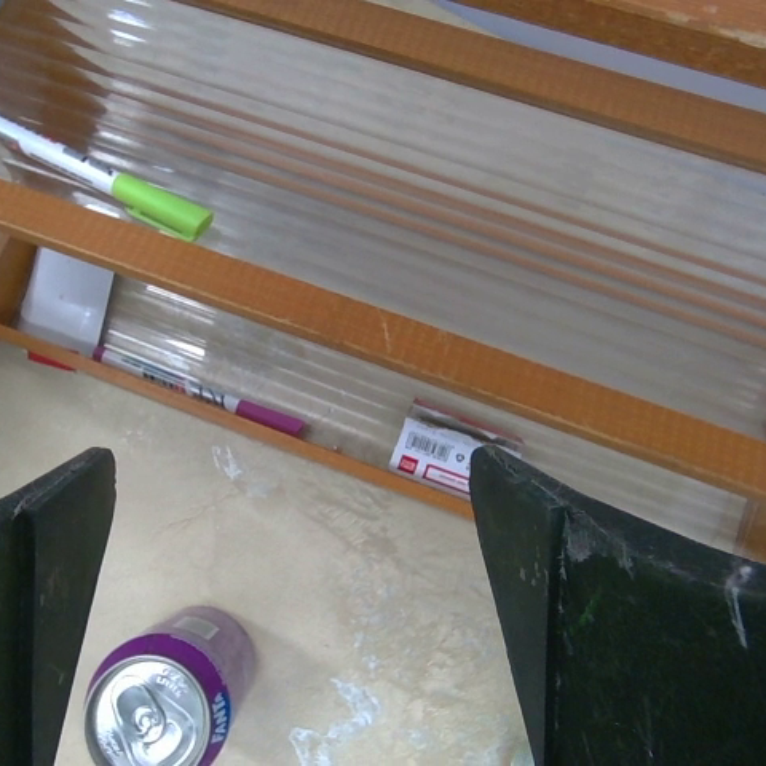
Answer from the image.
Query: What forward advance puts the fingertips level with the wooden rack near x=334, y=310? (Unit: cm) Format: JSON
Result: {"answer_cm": 9.3}
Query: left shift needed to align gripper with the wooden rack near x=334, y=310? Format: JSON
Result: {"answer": false}
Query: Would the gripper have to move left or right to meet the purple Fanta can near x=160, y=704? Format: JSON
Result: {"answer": "left"}
